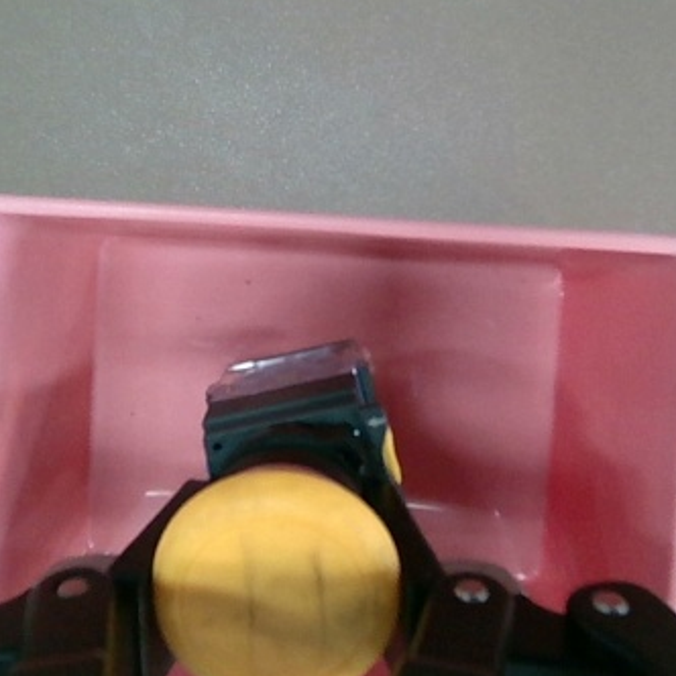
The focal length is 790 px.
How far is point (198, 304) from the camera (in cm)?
21.3
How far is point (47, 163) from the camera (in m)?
0.213
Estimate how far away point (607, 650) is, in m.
0.103
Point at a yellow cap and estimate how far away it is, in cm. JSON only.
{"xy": [275, 569], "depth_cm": 12.0}
